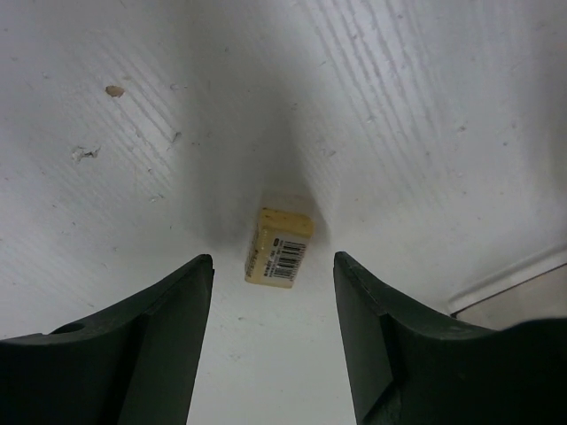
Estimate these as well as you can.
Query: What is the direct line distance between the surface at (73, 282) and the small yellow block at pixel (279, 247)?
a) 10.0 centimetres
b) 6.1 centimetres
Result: a)
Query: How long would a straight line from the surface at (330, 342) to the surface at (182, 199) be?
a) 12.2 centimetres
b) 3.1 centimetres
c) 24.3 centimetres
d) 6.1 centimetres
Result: a)
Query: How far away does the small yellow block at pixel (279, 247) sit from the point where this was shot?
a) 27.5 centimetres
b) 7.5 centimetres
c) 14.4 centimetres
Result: c)
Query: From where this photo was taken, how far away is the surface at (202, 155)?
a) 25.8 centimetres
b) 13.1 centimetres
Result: b)
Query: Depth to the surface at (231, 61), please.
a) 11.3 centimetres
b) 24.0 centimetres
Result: a)
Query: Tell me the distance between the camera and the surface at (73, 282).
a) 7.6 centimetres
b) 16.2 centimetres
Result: b)
